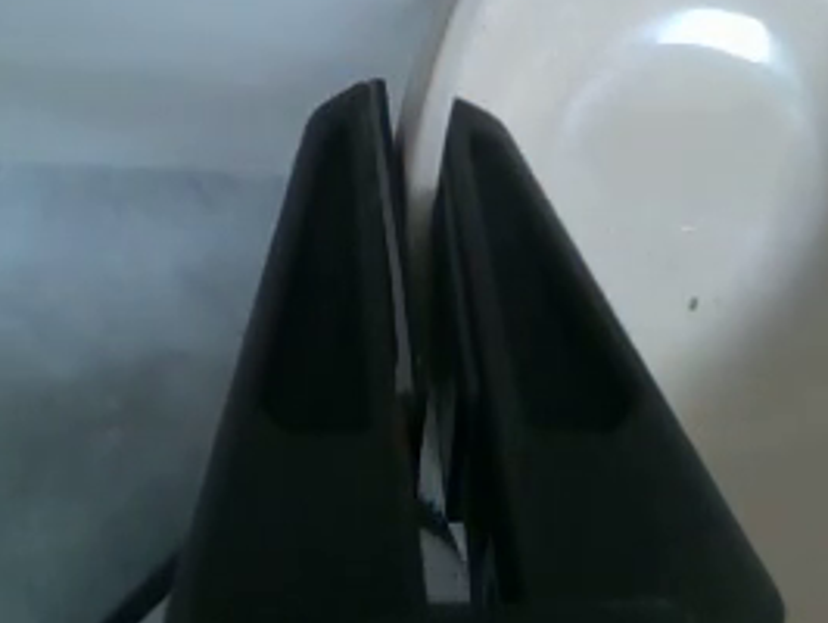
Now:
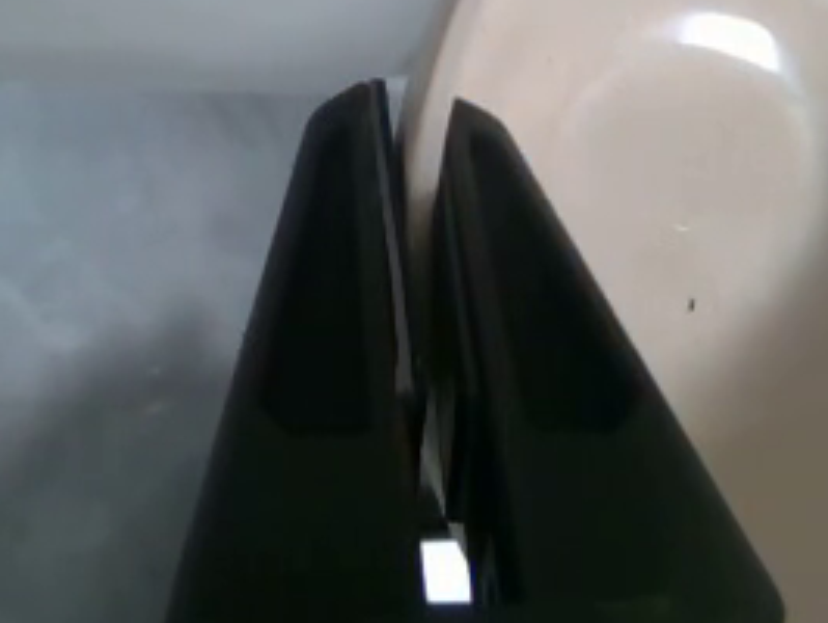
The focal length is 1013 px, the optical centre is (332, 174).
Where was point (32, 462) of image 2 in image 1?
[33, 472]
